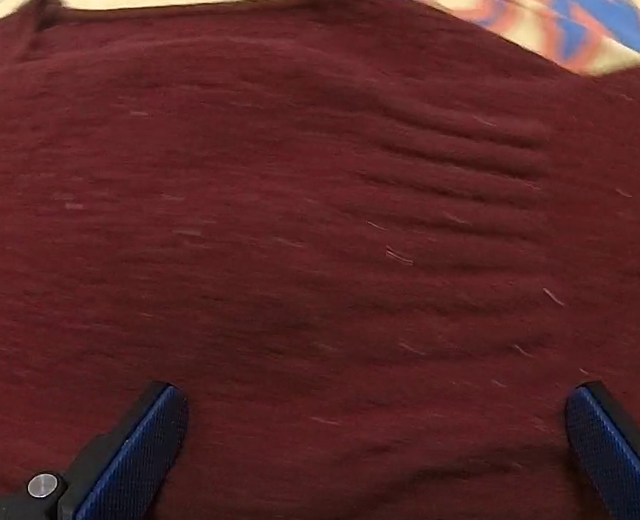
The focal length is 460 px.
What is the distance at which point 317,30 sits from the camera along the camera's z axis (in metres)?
0.176

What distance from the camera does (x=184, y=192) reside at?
0.441ft

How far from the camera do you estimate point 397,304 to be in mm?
118

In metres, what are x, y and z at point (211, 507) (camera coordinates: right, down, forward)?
(-0.029, 0.060, 0.099)

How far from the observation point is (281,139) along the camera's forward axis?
0.140 m

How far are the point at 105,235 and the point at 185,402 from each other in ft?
0.190

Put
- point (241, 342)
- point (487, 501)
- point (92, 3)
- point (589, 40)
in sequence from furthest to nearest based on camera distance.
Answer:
1. point (92, 3)
2. point (589, 40)
3. point (241, 342)
4. point (487, 501)

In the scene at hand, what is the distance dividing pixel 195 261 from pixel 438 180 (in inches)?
2.92

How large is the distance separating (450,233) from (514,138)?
4.2 centimetres

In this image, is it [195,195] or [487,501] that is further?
[195,195]

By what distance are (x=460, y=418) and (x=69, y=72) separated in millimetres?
192

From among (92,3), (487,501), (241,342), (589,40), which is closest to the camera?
(487,501)

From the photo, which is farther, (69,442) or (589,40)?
(589,40)

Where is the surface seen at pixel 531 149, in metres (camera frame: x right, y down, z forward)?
(0.068, -0.036, 0.132)

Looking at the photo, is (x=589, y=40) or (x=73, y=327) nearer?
(x=73, y=327)

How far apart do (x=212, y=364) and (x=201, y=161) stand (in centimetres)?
6.3

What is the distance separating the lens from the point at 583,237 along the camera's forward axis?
119 millimetres

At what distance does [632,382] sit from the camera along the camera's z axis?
0.334 ft

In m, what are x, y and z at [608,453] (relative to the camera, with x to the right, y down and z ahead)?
(0.060, 0.042, 0.076)

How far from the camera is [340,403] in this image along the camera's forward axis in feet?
0.356

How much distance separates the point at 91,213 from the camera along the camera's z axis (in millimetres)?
133

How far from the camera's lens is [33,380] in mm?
112
